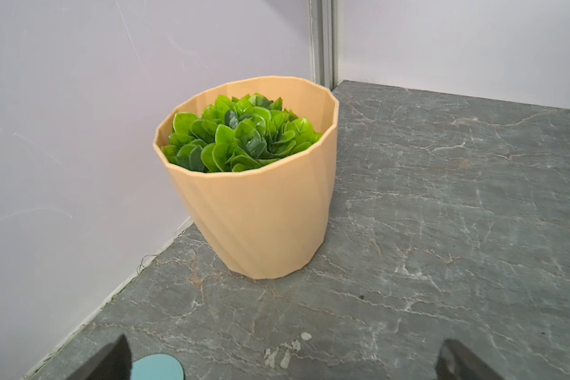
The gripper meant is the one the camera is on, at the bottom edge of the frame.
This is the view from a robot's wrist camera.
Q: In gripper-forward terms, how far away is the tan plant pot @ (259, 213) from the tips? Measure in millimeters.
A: around 111 millimeters
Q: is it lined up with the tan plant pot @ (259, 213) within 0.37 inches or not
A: no
